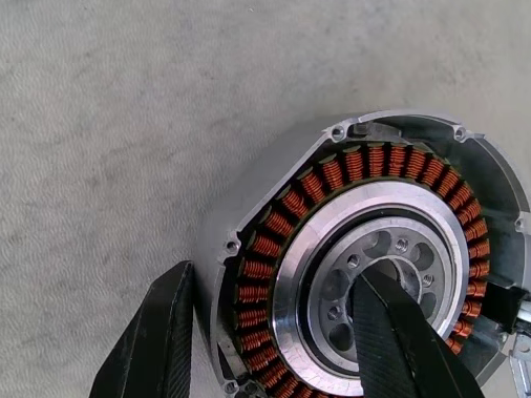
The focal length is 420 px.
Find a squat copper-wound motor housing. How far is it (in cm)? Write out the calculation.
Position in the image: (406, 193)
Edges: (218, 379), (509, 166)
Apparent span = sqrt((509 - 218)^2 + (379 - 166)^2) = 361 px
Physical span ≈ 9.1 cm
Depth = focal length * physical span / apparent span = 420 * 9.1 / 361 = 10.6 cm
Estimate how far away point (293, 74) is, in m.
0.123
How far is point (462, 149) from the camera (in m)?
0.107
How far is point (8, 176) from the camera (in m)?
0.096
